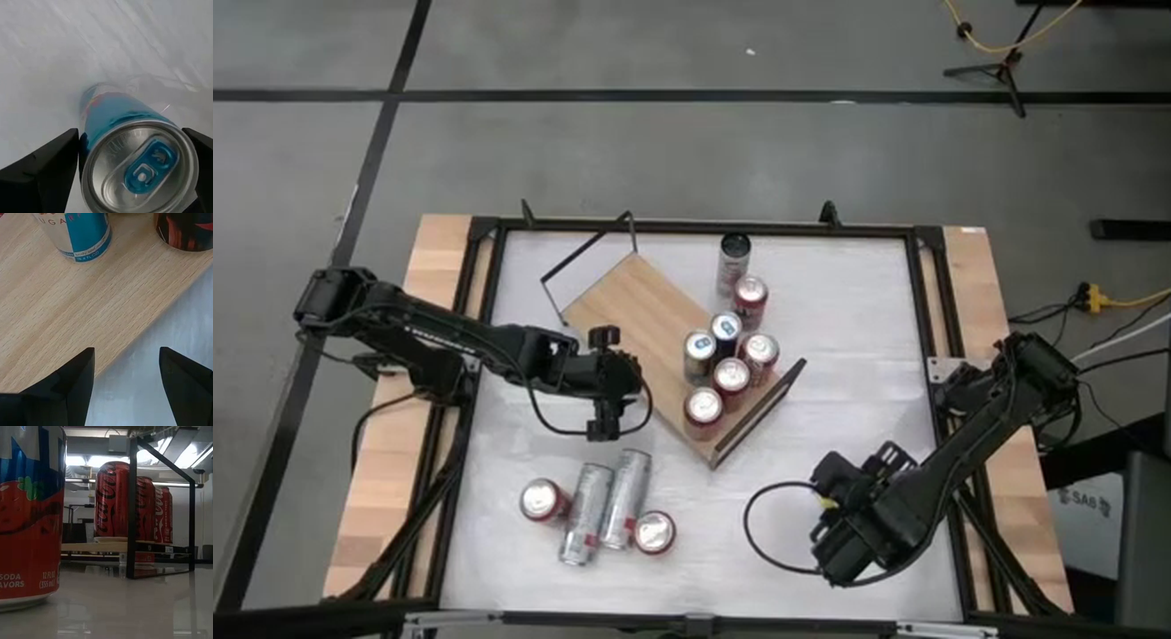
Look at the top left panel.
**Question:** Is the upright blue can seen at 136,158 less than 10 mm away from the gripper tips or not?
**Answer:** nope

